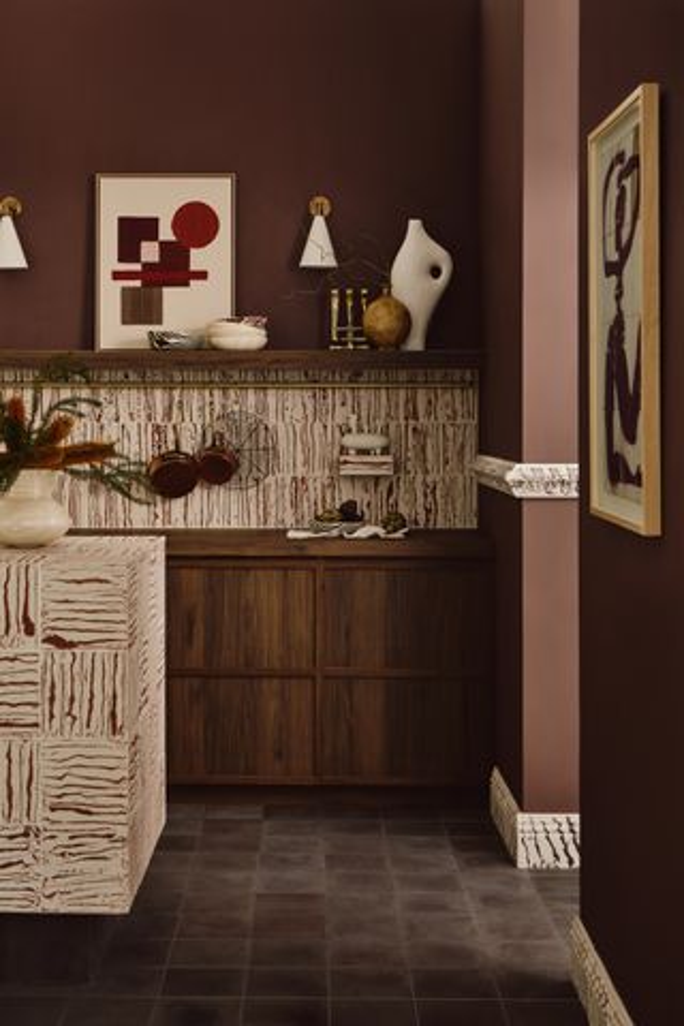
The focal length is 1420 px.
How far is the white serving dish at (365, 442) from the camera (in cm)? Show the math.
Edges: (341, 441), (389, 445)
Physical size ~ 18.2 cm
Size in the image = sqrt((389 - 341)**2 + (445 - 441)**2) = 48 px
Distance from the camera = focal length * physical size / size in the image = 1420 * 18.2 / 48 = 538.4 cm
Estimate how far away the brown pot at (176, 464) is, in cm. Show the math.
Edges: (153, 492), (193, 455)
Physical size ~ 21.2 cm
Size in the image = sqrt((193 - 153)**2 + (492 - 455)**2) = 54 px
Distance from the camera = focal length * physical size / size in the image = 1420 * 21.2 / 54 = 557.5 cm
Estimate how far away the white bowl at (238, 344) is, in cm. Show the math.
Edges: (210, 342), (267, 342)
Physical size ~ 21.1 cm
Size in the image = 267 - 210 = 57 px
Distance from the camera = focal length * physical size / size in the image = 1420 * 21.1 / 57 = 525.6 cm
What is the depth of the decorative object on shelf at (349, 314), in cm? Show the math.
Edges: (349, 287), (348, 349)
Physical size ~ 24.0 cm
Size in the image = sqrt((349 - 348)**2 + (349 - 287)**2) = 62 px
Distance from the camera = focal length * physical size / size in the image = 1420 * 24.0 / 62 = 549.7 cm
